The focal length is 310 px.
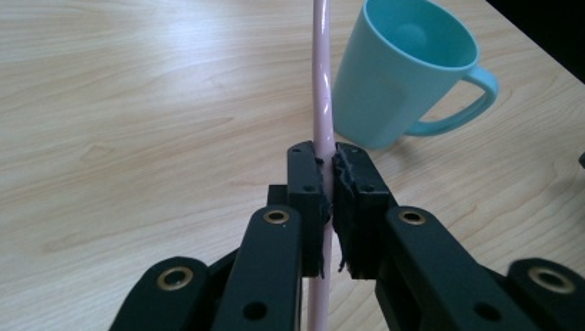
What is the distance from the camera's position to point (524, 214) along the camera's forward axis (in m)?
0.28

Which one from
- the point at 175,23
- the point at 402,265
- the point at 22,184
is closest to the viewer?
the point at 402,265

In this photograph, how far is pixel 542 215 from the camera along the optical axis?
0.29m

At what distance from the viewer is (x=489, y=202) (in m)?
0.28

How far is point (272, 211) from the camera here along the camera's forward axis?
0.07 meters

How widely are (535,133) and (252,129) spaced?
0.34 m

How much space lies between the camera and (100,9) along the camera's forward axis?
0.977 feet

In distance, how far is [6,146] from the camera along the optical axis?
20.2 cm

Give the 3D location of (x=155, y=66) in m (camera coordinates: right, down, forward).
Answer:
(-0.121, -0.087, 0.273)

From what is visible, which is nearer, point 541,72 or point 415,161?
point 415,161

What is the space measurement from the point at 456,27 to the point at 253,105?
17.4 centimetres

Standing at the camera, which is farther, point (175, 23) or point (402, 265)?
point (175, 23)

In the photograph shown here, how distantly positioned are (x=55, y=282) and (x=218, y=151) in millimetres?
126

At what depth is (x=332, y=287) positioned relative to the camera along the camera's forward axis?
203 millimetres

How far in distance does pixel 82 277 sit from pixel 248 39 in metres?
0.26

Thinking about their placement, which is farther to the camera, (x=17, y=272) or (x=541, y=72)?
(x=541, y=72)

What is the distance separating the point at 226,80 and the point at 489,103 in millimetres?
221

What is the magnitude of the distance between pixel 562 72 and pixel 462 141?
0.979 feet

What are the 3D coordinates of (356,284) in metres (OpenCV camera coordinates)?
(0.043, 0.080, 0.208)

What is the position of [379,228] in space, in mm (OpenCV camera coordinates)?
(22, 16, 78)

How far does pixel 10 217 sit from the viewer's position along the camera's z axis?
0.591ft

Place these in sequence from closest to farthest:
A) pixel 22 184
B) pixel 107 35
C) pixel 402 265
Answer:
pixel 402 265, pixel 22 184, pixel 107 35

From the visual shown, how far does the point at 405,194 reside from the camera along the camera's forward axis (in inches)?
10.34
